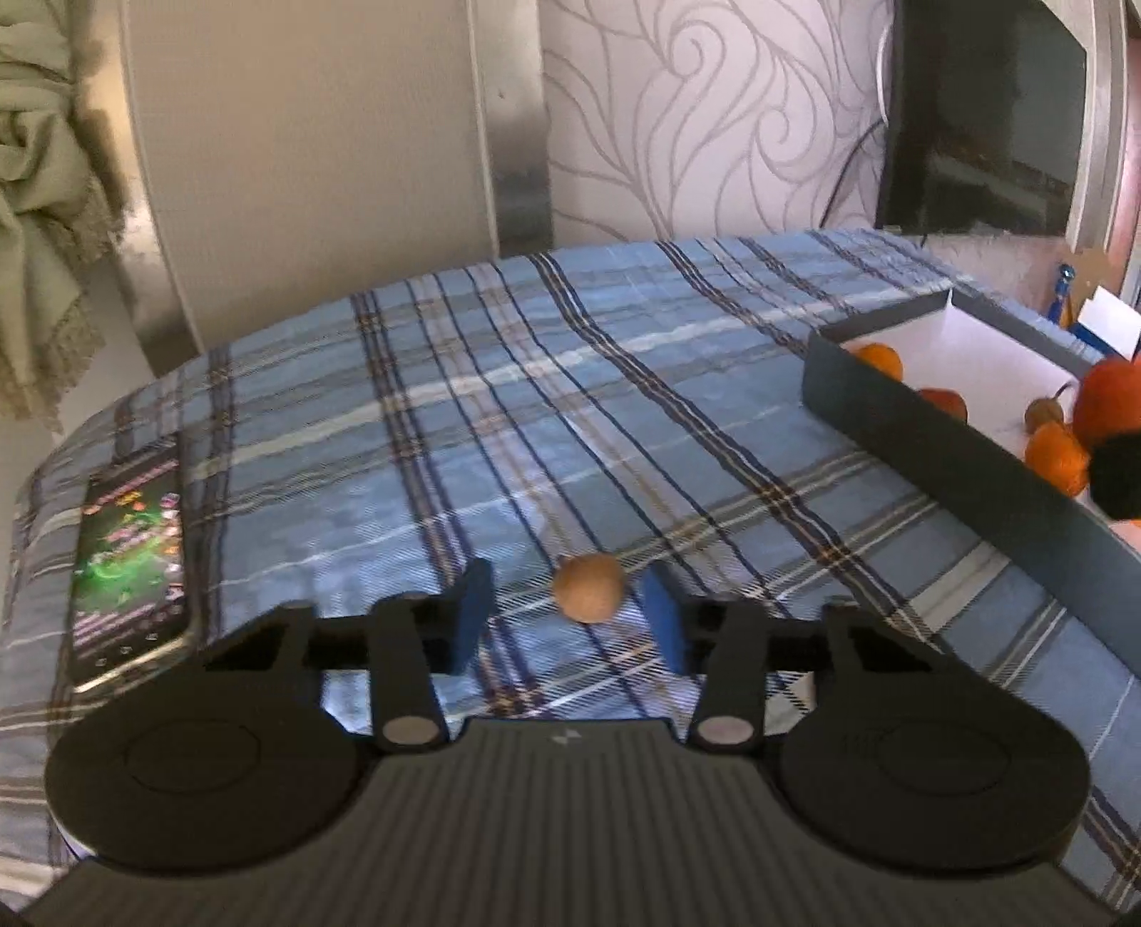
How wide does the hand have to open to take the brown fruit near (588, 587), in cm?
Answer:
2.3 cm.
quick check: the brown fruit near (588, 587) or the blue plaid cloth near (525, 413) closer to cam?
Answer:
The brown fruit.
